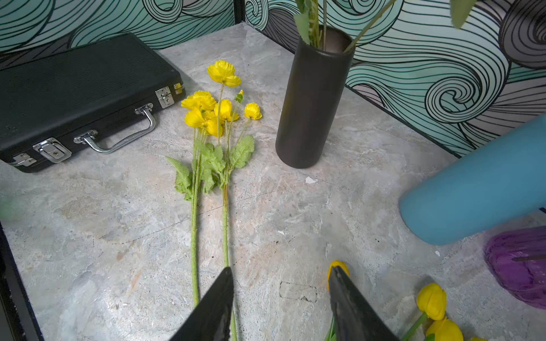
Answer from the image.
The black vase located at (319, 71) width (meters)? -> 0.081m
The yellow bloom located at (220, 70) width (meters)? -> 0.050m
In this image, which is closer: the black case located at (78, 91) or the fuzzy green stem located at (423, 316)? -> the fuzzy green stem
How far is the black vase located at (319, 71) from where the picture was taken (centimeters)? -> 24.2cm
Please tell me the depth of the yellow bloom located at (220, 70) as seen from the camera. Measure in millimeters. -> 396mm
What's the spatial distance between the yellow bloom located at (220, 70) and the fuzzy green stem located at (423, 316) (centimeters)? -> 52.3cm
